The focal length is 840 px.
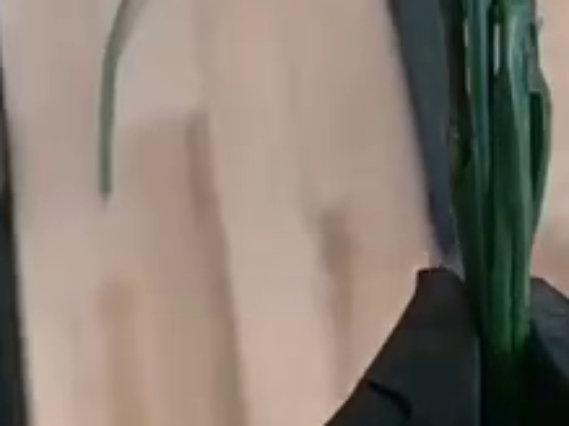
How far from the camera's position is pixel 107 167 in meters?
0.406

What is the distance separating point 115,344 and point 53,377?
0.030m

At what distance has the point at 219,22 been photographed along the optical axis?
1.340 ft

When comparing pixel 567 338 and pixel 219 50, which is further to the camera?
pixel 219 50

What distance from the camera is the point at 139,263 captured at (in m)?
0.397

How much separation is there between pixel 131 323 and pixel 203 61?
0.409ft

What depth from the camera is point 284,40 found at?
1.317 feet

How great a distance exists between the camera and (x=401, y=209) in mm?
380

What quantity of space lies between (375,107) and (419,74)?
2.6cm

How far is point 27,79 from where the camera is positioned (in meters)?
0.420

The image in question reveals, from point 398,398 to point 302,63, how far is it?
33.7 centimetres

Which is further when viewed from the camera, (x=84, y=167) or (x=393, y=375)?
(x=84, y=167)

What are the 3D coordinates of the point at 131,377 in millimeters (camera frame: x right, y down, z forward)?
(-64, 71, 388)

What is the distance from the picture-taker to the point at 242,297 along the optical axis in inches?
15.21

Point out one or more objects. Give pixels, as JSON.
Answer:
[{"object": "thin green stem", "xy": [487, 35]}]

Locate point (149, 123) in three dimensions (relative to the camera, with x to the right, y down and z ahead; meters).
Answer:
(-0.061, -0.042, 0.407)

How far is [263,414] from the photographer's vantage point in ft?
1.234
